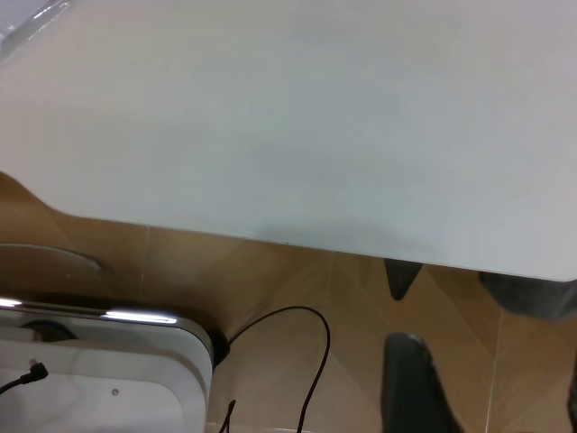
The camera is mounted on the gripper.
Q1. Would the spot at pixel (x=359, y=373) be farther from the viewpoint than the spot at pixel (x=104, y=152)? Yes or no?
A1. yes

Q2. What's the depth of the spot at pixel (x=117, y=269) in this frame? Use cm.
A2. 121.1 cm.

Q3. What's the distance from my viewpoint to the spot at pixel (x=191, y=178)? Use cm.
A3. 39.8 cm.

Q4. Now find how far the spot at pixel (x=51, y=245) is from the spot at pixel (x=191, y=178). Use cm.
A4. It's about 91.7 cm.

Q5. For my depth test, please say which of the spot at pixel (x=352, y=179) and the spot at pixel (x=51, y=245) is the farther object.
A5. It's the spot at pixel (x=51, y=245).

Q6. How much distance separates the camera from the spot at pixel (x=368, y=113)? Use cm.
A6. Around 40.8 cm.

